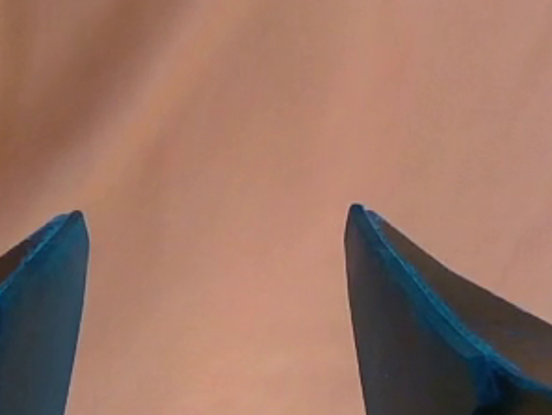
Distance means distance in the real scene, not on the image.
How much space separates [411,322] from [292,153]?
155mm

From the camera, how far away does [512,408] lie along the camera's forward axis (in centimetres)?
6.9

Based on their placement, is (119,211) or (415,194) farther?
(415,194)

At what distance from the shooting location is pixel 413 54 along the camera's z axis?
263 mm

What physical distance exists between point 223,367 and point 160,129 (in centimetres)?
9.4

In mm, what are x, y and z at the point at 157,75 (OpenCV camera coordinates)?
(-37, -41, 222)

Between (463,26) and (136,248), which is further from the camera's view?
(463,26)

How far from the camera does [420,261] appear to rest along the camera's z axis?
0.384 feet

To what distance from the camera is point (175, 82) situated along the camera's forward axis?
0.740 feet

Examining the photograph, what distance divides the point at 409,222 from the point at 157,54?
4.85 inches

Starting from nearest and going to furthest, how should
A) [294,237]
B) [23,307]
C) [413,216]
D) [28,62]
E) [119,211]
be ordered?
[23,307] → [28,62] → [119,211] → [294,237] → [413,216]

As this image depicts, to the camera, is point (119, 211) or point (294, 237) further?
point (294, 237)

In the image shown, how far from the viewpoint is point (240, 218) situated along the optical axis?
9.96 inches

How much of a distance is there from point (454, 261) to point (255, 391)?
0.10 meters

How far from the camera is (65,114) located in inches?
8.38

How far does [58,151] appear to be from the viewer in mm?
216

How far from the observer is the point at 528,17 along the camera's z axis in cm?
28.2

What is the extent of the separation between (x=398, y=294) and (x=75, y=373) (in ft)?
0.54

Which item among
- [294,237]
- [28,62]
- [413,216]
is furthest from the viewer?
[413,216]

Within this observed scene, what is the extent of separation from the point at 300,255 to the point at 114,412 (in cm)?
8.5

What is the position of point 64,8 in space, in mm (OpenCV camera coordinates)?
(-61, -57, 202)

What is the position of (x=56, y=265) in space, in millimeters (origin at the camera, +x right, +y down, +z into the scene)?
(-37, 10, 121)

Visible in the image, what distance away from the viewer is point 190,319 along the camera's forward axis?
0.844 ft
